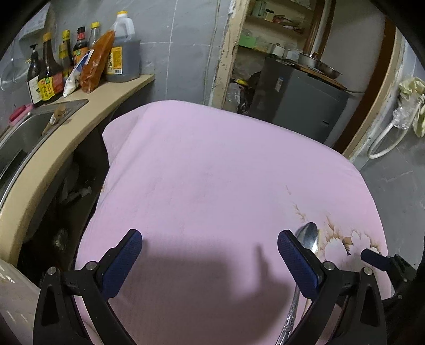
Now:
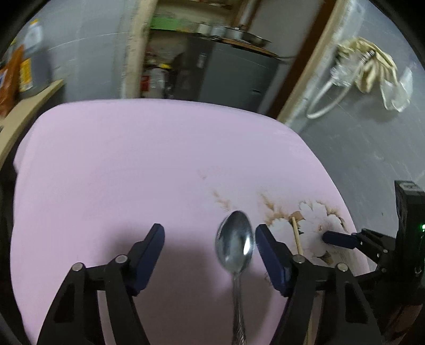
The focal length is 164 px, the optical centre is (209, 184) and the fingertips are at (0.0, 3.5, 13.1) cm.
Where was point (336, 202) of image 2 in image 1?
[379, 238]
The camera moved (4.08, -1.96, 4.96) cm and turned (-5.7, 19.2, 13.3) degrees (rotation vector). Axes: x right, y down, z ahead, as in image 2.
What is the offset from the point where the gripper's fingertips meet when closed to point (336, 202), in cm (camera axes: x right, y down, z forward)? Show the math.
Match in image 1: (379, 238)
Lens distortion: too large to triangulate
Estimated depth ≈ 22.9 cm
Right of the camera ≈ 22.8 cm
Down from the camera ≈ 3.2 cm
Offset = (right, down, depth) − fingertips = (22.8, 3.2, 22.9) − (0.0, 3.5, 13.1) = (22.8, -0.3, 9.8) cm
Would closing now pinch that exact spot? no
